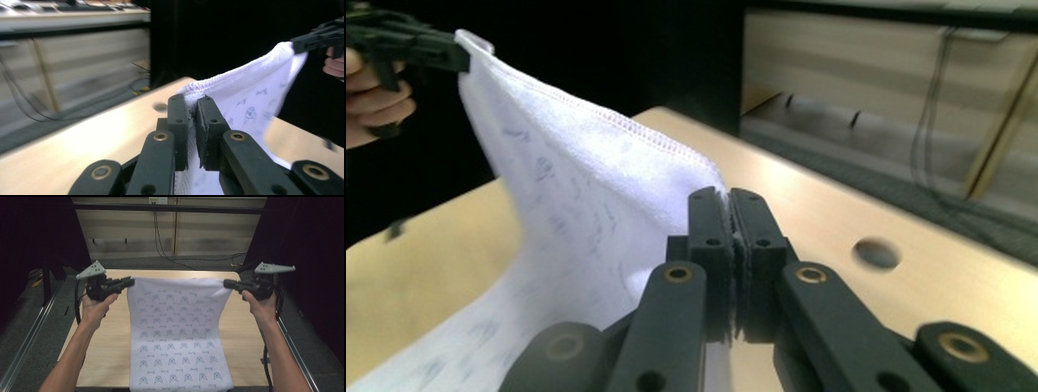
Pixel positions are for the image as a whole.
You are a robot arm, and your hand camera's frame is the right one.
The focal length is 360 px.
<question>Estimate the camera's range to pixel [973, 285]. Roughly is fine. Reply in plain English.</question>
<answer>Roughly 0.4 meters from the viewpoint.</answer>
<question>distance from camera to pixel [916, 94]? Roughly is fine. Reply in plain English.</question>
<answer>Estimated at 1.3 meters.</answer>
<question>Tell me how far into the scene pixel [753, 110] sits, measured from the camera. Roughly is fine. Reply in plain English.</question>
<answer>That's 2.1 meters.</answer>
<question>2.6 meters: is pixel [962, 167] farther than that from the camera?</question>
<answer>nope</answer>
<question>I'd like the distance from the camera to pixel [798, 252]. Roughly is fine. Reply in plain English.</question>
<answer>Maybe 0.4 meters.</answer>
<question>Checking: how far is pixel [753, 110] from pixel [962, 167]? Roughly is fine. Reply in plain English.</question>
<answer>Close to 1.1 meters.</answer>
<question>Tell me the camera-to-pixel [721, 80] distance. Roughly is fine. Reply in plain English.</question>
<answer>The depth is 1.4 meters.</answer>
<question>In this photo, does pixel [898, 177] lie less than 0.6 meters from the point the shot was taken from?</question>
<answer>nope</answer>
